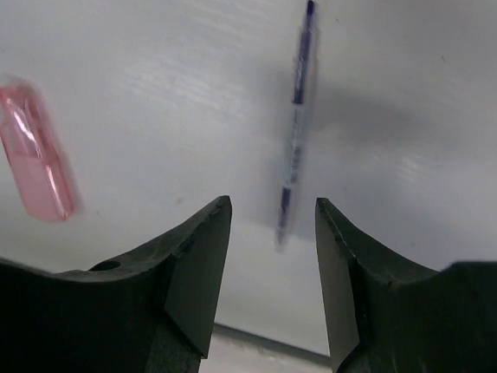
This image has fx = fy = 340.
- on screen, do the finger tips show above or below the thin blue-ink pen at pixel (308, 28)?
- below
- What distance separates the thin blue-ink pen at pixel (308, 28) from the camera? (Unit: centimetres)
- about 14.9 centimetres
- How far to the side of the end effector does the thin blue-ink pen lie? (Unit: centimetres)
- right 1.6 centimetres
